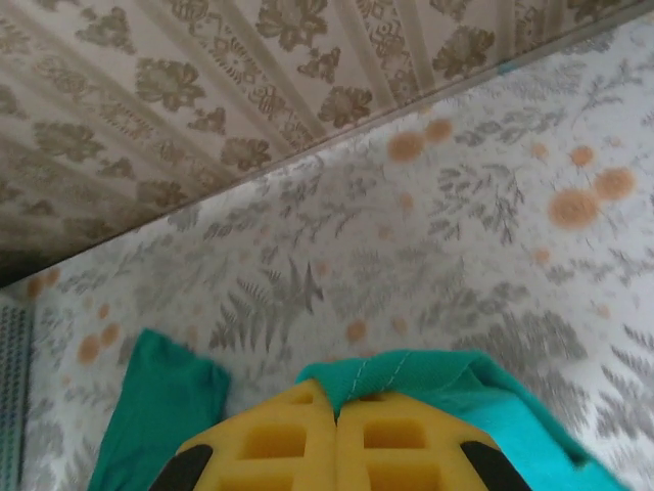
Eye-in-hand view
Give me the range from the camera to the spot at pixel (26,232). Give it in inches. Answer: 22.5 in
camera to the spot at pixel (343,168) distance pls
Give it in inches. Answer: 18.7 in
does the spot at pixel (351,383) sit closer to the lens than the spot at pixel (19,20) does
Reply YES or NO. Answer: YES
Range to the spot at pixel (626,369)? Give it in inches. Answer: 12.4 in
